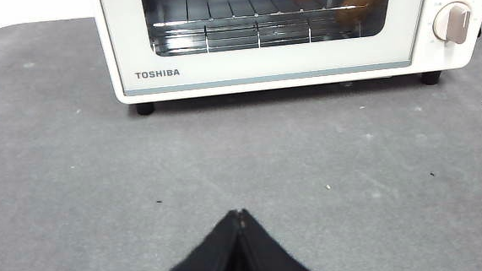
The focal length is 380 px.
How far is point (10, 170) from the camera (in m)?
0.34
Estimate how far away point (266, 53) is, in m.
0.37
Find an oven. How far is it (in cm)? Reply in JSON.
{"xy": [215, 78], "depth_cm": 37.9}
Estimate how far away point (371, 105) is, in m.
0.40
